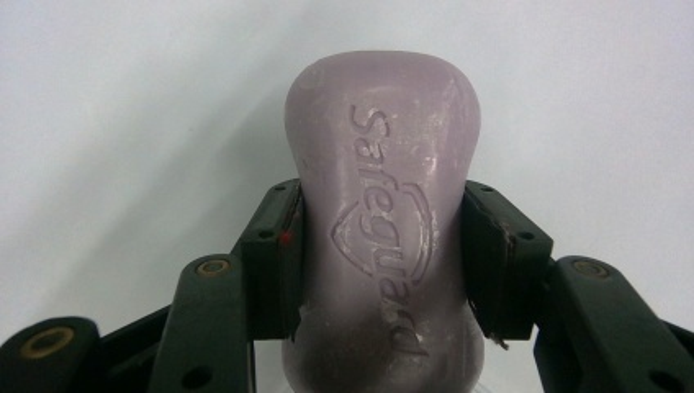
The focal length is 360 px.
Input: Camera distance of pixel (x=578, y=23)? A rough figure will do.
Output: 158 millimetres
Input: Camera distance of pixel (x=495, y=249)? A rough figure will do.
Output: 72 millimetres
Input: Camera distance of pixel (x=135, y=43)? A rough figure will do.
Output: 156 millimetres
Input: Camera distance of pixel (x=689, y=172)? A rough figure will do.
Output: 156 millimetres
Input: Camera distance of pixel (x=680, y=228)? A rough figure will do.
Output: 155 millimetres
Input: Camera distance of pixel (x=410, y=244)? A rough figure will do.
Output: 72 millimetres
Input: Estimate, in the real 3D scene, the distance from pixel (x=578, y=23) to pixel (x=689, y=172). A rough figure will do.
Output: 82 millimetres
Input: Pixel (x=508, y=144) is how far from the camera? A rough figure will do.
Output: 156 millimetres
